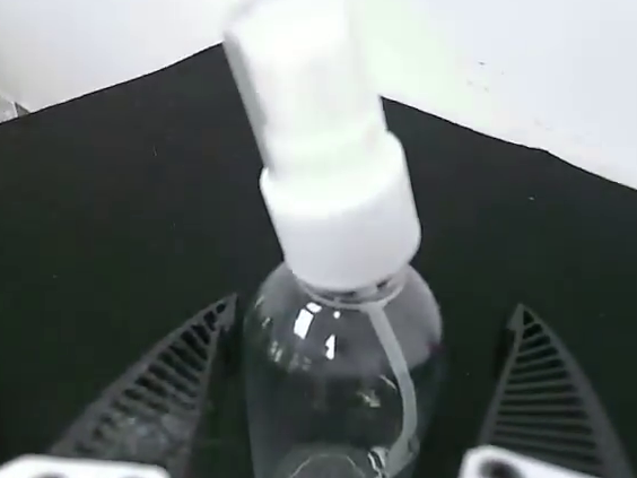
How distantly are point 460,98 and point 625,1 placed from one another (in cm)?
11.4

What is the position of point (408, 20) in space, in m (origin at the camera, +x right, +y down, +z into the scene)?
(0.063, -0.152, 0.358)

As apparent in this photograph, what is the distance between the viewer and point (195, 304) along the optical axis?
0.743 ft

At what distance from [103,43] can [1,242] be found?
18.82 inches

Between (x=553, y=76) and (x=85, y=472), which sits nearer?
(x=85, y=472)

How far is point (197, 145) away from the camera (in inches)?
12.70

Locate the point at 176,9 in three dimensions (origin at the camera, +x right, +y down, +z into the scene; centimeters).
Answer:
(-14.4, -23.4, 51.7)

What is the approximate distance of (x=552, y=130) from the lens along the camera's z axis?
335 mm

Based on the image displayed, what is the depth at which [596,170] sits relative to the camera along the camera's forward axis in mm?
330

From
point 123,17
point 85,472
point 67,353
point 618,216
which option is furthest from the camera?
point 123,17

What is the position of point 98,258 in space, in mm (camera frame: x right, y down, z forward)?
(-108, 9, 249)

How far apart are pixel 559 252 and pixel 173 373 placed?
0.727 ft

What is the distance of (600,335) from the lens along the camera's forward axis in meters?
0.221

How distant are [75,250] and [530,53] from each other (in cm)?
28.6

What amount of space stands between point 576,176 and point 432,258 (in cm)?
11.9

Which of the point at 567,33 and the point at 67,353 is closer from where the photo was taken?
the point at 67,353

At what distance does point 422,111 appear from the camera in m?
0.370

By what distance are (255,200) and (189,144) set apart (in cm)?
7.5

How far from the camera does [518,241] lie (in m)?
0.268

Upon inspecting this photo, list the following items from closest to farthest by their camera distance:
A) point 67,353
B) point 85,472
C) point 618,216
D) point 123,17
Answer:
1. point 85,472
2. point 67,353
3. point 618,216
4. point 123,17

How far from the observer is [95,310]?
0.224m

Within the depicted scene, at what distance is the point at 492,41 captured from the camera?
328 mm
